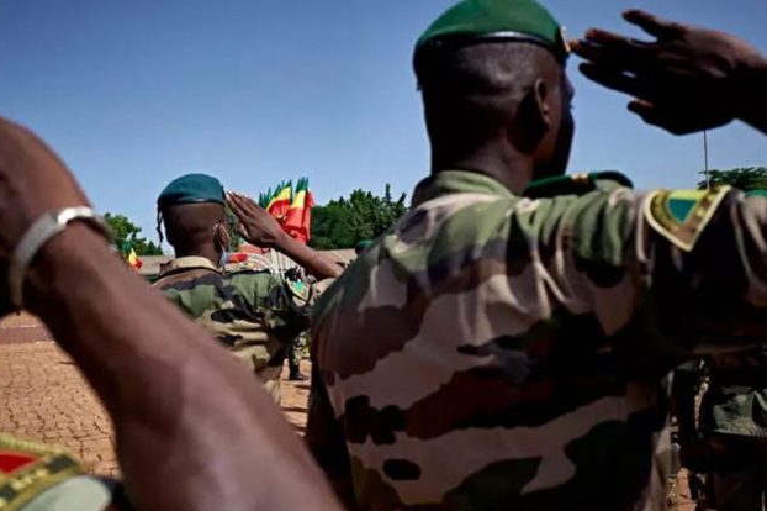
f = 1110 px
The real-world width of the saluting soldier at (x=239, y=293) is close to 0.43 m.
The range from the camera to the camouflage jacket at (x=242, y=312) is 3.63 m.
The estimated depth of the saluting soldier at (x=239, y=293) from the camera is 3.63 m.
